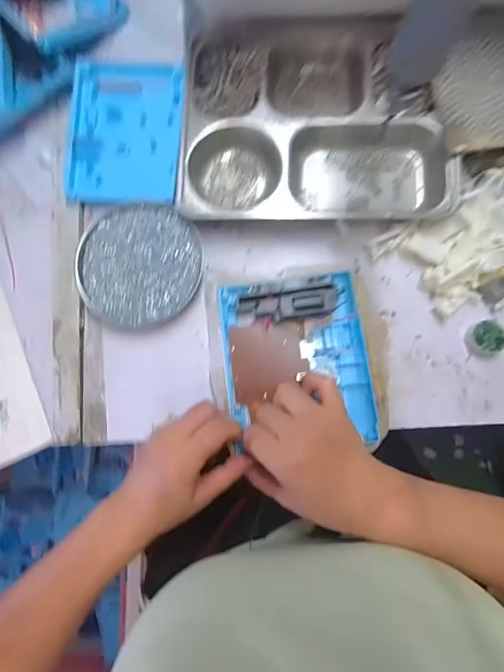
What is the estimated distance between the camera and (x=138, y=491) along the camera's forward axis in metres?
0.329

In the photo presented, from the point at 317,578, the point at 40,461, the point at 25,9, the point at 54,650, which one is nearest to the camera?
the point at 317,578

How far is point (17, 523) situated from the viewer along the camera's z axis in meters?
0.965

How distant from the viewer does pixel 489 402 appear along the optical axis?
1.340 ft

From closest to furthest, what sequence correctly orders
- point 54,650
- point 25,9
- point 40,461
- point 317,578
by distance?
point 317,578
point 54,650
point 25,9
point 40,461

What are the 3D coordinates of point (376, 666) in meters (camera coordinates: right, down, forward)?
(0.065, 0.173, 0.217)

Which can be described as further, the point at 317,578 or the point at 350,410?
the point at 350,410

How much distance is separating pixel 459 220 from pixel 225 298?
246mm

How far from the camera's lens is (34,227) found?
1.426ft

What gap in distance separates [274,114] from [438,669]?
0.462 meters

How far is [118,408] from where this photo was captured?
42.0cm

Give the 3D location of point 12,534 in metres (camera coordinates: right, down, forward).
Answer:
(-0.593, 0.486, 0.961)

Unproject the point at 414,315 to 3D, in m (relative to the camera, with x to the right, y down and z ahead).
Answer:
(0.169, -0.022, 0.421)

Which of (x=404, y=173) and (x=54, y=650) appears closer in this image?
(x=54, y=650)

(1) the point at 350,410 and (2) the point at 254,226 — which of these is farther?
(2) the point at 254,226

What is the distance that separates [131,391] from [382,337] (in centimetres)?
26.6

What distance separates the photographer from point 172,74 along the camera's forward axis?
0.427 meters

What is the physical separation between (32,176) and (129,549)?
408mm

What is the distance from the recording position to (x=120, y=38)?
45.7cm

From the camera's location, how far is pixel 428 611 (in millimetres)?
243

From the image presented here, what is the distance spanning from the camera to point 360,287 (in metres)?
0.391

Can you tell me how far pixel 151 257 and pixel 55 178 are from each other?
154 millimetres

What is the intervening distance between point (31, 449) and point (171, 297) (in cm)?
22.1
